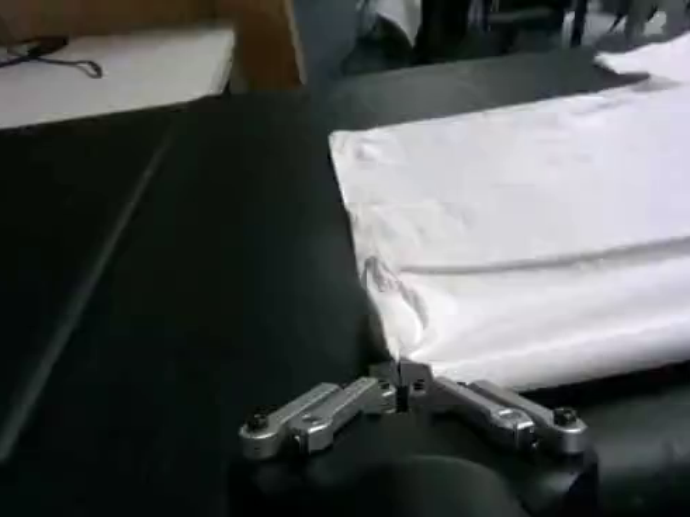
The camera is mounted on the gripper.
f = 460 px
The surface at (x=675, y=468) has a depth from the camera of twenty centimetres.
For the surface at (x=538, y=316) versus the surface at (x=552, y=148), closer to the camera is the surface at (x=538, y=316).
The vector from the surface at (x=371, y=45) to the surface at (x=290, y=49) has a length of two hundred eighty-nine centimetres.
Measured from the camera, the surface at (x=627, y=165) is thirty-six centimetres away.
The range from the camera to the surface at (x=364, y=148) is forty-seven centimetres.
Measured point to point, the surface at (x=538, y=316) and the surface at (x=364, y=148) are twenty-eight centimetres apart.
In this image, the surface at (x=371, y=45) is behind the surface at (x=290, y=49) by roughly two hundred sixty centimetres.
